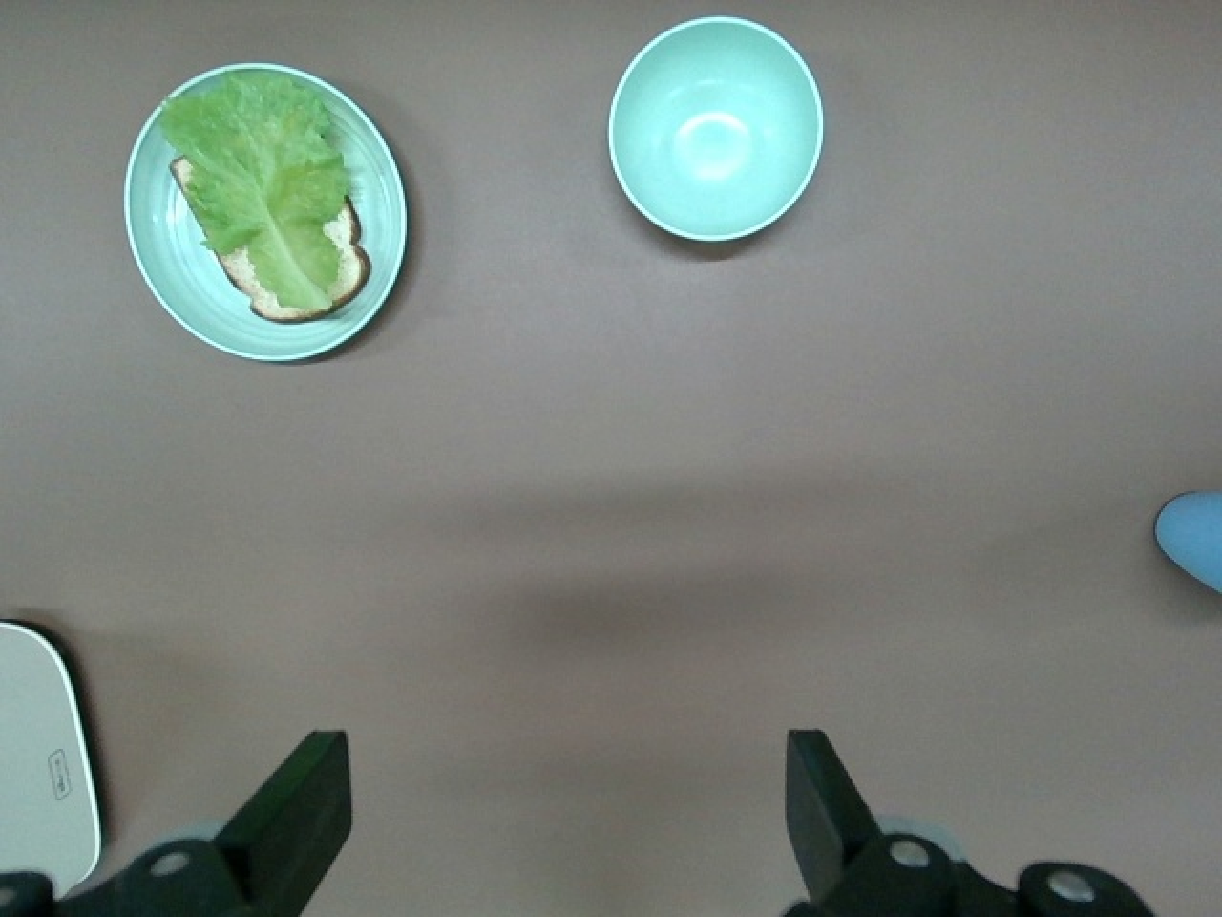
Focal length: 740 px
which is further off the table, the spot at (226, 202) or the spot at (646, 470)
The spot at (226, 202).
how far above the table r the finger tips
Roughly 40 cm.
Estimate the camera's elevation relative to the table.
Roughly 55 cm.
